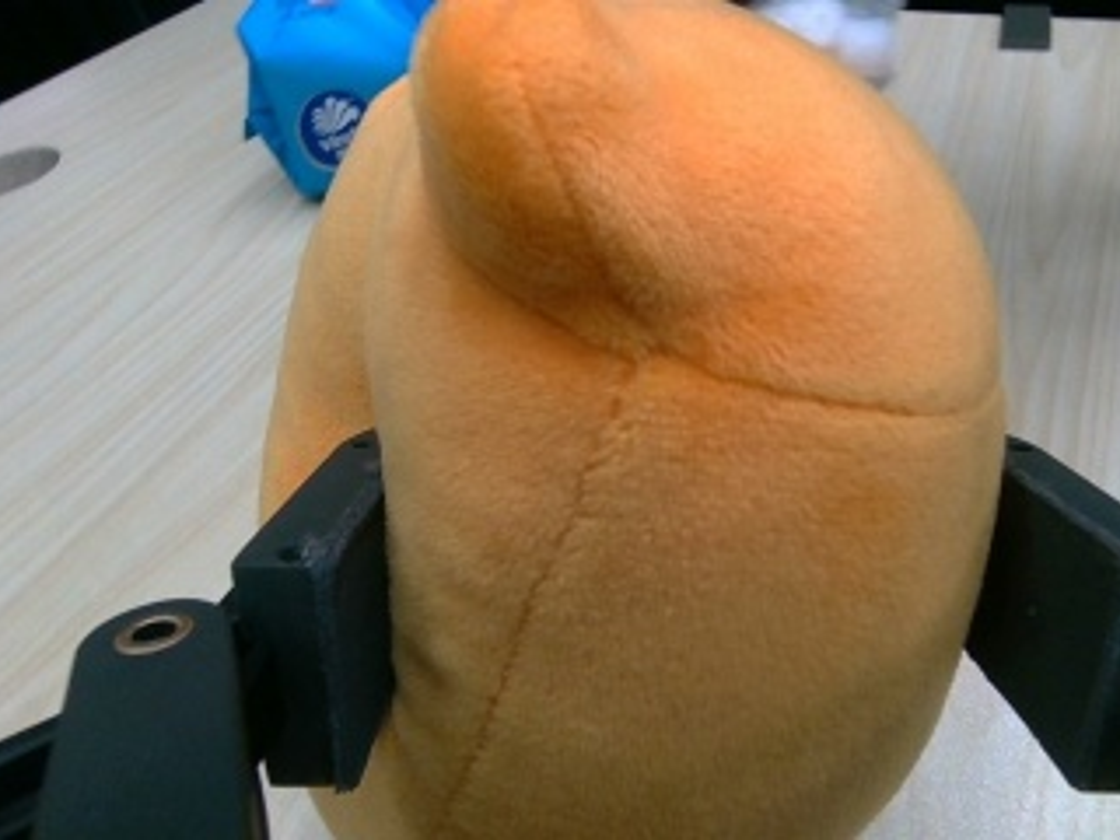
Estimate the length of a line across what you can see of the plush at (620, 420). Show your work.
Real size ≈ 8.4 cm
Edge pixels: (271, 420), (1002, 420)
Apparent size = 1002 - 271 = 731 px
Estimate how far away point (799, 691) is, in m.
0.063
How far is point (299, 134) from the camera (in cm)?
28.3
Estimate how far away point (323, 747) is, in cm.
6.6
